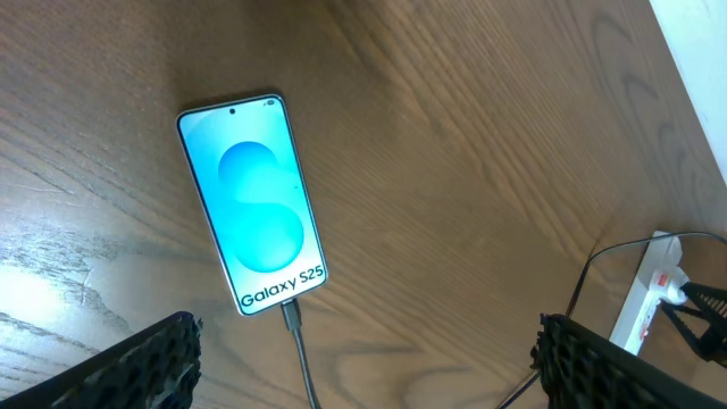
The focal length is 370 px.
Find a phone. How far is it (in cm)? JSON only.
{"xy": [235, 134], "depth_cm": 23.9}
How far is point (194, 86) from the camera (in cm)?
23.0
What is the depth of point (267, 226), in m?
0.259
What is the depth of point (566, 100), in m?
0.427
